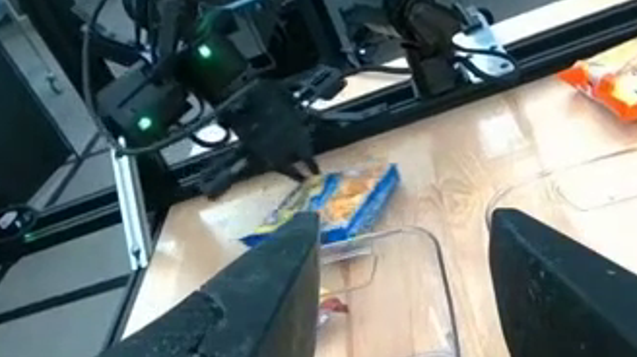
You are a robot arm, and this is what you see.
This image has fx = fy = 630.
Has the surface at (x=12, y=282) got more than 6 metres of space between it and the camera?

No.

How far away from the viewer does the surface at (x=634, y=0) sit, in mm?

687 millimetres.

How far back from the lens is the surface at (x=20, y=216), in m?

0.830 metres.

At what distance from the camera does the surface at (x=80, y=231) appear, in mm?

811 millimetres.

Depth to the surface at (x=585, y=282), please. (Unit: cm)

7.7 centimetres.

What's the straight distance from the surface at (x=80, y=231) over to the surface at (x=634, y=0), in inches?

28.4 inches.

